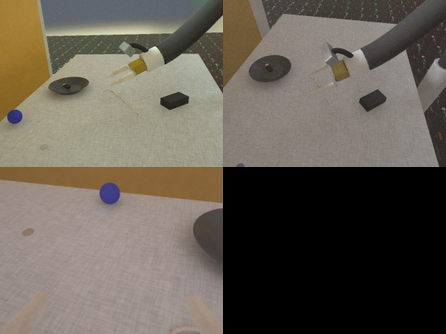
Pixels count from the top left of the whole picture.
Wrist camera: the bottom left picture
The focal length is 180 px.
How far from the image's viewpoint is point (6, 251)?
10.47 inches

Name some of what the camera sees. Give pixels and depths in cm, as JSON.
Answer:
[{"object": "ball", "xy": [109, 193], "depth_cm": 32.2}, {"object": "coin", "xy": [28, 232], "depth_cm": 29.6}]

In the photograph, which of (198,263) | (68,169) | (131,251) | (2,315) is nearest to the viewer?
(2,315)

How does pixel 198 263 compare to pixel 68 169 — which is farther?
pixel 68 169

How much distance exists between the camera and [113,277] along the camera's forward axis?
212 mm

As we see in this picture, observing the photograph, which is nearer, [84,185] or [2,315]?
[2,315]

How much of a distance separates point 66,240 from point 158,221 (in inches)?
5.94

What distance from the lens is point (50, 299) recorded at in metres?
0.196

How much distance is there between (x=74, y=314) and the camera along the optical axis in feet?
0.592

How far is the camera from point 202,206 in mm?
317

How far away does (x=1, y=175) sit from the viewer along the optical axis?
77.3 cm

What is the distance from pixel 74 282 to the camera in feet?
0.694

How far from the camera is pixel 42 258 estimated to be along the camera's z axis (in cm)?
24.8

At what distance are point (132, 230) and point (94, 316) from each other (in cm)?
14.9

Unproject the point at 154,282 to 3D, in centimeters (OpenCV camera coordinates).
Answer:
(4.9, 3.6, 20.1)

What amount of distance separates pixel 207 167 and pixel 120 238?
1.208 feet

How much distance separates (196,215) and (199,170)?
0.830ft

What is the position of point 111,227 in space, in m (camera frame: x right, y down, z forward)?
(0.001, -0.038, 0.290)
